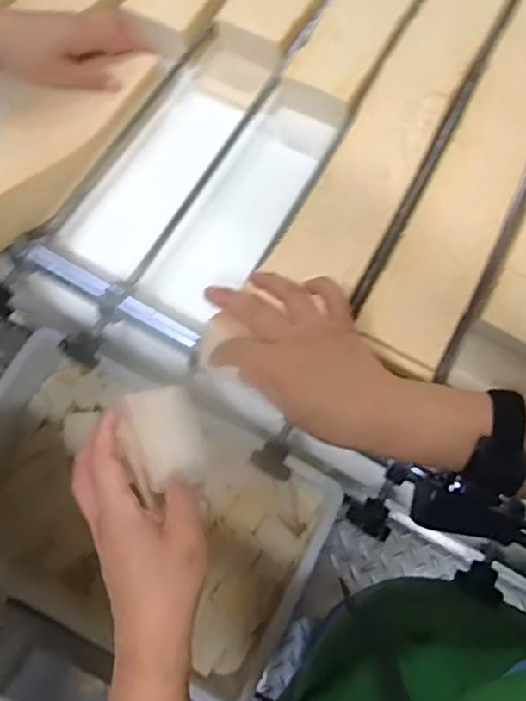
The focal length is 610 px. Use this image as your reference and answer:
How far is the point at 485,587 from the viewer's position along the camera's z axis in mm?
461

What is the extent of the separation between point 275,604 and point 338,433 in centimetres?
77.9

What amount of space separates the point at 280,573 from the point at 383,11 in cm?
90.1

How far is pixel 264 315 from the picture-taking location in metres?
0.445

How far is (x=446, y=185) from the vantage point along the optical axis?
54.1 centimetres

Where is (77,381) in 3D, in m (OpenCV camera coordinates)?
(-0.355, 0.053, 1.220)

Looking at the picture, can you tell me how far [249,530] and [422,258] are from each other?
29.46 inches

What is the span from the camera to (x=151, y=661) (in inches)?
14.32

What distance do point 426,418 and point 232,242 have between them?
0.960ft

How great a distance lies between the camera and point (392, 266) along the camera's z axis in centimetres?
51.9

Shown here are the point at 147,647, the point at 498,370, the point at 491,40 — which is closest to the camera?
the point at 147,647

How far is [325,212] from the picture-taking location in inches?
21.10

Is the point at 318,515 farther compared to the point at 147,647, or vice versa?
the point at 318,515

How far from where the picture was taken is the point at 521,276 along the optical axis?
0.511m

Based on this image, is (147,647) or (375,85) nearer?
(147,647)

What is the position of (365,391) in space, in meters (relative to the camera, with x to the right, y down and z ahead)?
(0.070, 0.026, 0.415)

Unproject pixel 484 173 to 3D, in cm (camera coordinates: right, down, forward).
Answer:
(20.4, -16.3, 53.7)

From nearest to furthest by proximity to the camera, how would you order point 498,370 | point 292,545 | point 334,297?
point 334,297 < point 498,370 < point 292,545

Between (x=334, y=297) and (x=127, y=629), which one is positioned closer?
(x=127, y=629)

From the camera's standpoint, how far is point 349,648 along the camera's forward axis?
0.516 meters

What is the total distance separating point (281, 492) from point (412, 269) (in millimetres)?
729

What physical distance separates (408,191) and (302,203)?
0.099 metres

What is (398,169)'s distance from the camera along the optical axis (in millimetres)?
551
